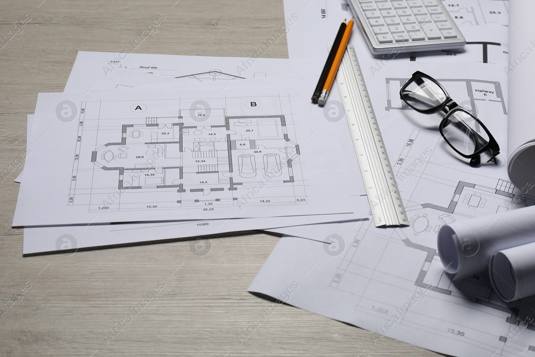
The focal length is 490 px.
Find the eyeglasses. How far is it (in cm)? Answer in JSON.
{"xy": [453, 120], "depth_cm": 59.2}
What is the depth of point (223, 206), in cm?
51.4
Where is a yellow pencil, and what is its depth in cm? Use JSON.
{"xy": [336, 64], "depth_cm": 63.9}
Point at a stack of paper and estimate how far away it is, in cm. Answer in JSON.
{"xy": [181, 153], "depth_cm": 54.8}
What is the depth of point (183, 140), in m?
0.559
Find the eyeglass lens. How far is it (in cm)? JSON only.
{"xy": [464, 132], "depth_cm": 58.2}
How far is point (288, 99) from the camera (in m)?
0.603
